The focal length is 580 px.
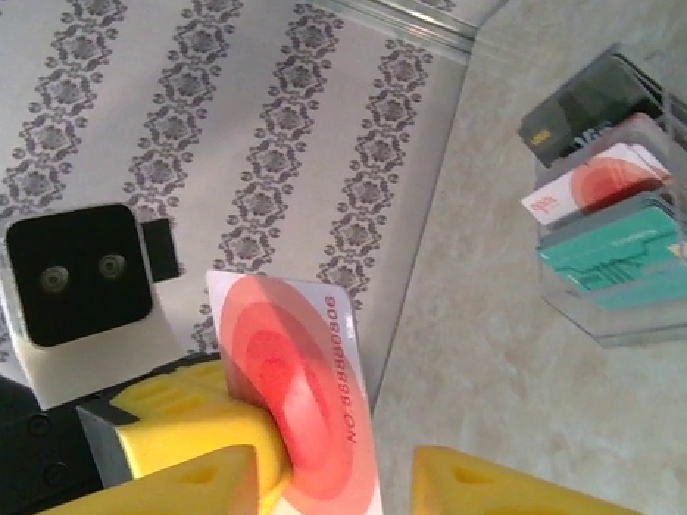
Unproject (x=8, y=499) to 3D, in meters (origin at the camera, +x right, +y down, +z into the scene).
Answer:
(-0.094, 0.068, 0.159)

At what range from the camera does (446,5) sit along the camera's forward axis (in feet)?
2.48

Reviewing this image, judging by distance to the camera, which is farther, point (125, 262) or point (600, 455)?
point (600, 455)

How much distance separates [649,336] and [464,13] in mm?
581

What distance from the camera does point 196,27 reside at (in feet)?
2.43

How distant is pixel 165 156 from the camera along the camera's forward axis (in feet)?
2.39

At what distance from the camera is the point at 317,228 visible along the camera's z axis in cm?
76.8

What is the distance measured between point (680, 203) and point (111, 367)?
0.24m

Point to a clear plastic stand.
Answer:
(649, 243)

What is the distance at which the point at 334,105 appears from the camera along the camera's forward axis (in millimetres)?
780

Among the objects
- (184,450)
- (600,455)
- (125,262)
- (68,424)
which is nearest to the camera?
(184,450)

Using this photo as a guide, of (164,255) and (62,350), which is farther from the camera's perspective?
(164,255)

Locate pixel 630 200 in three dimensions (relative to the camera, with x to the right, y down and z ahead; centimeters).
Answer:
(13.1, -2.6, 26.5)

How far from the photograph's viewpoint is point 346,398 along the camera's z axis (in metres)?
0.10

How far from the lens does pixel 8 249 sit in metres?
0.17

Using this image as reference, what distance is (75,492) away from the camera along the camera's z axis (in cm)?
16.7

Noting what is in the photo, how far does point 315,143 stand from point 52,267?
61.5 cm

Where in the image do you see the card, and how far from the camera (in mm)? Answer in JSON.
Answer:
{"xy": [303, 398], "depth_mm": 113}
